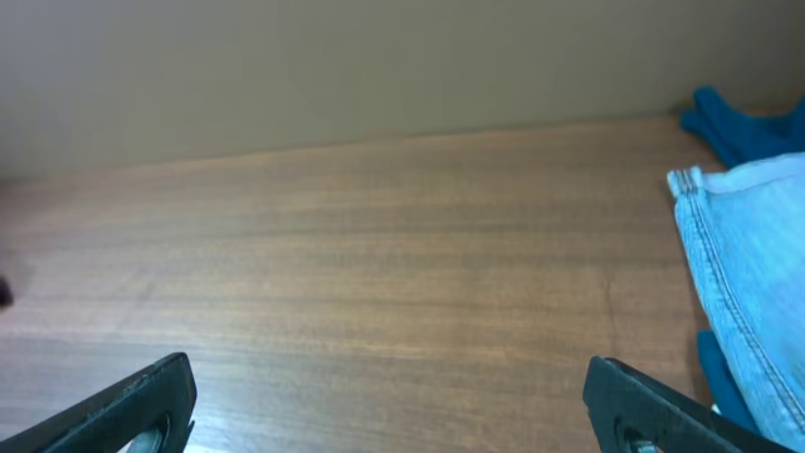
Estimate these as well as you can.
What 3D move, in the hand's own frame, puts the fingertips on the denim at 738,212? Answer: The gripper should go 29.0cm right, 6.3cm down and 25.1cm forward.
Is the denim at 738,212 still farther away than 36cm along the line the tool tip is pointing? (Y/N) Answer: N.
